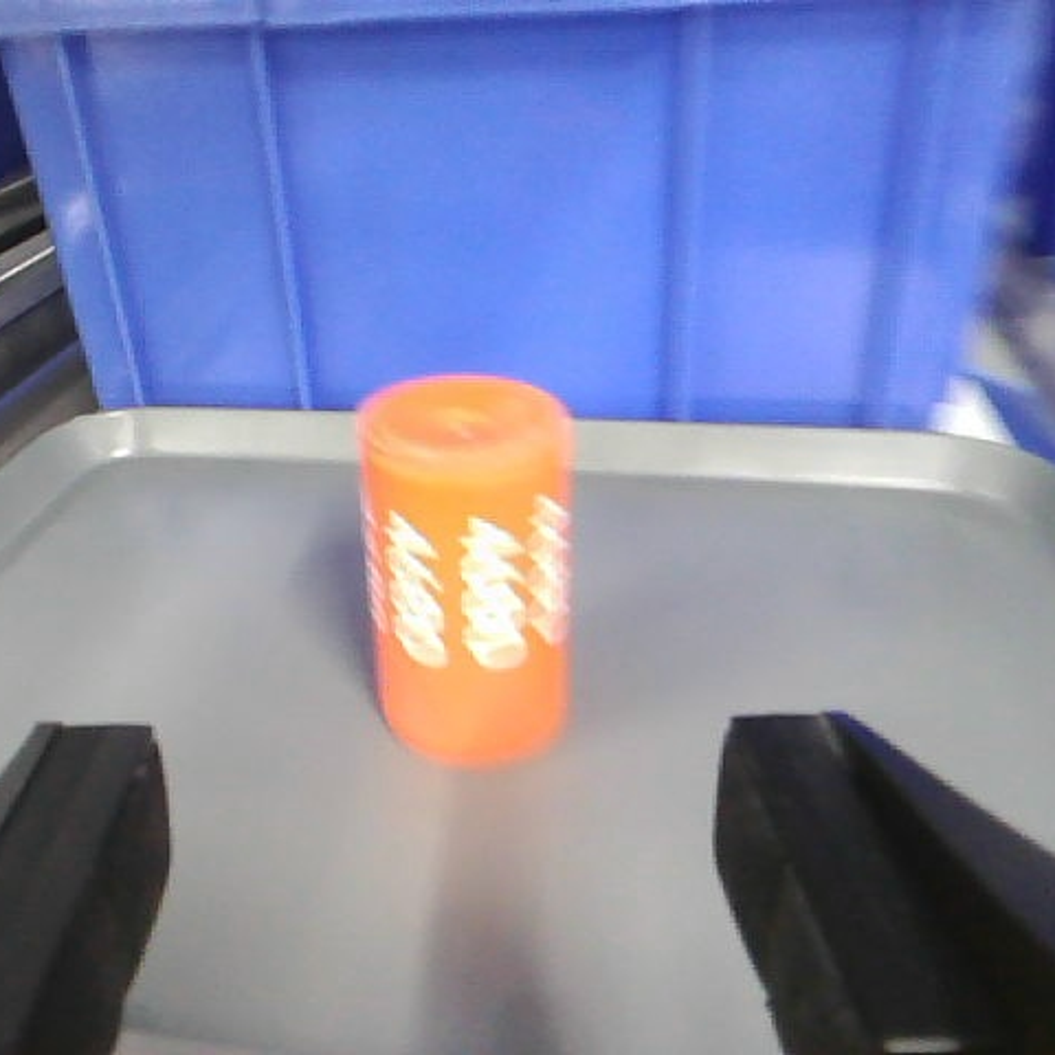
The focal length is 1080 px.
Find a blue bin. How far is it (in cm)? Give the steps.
Position in the image: (603, 201)
Opposite edges: (47, 214), (998, 214)
Span in the image = 998 - 47 = 951 px
Real span: about 31.8 cm
Depth = focal length * real span / span in the image = 1080 * 31.8 / 951 = 36.1 cm
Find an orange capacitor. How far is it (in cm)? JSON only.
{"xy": [467, 570], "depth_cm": 23.7}
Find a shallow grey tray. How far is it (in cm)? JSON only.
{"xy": [165, 570], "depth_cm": 34.8}
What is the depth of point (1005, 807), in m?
0.246
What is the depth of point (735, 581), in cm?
32.7
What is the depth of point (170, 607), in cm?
32.9
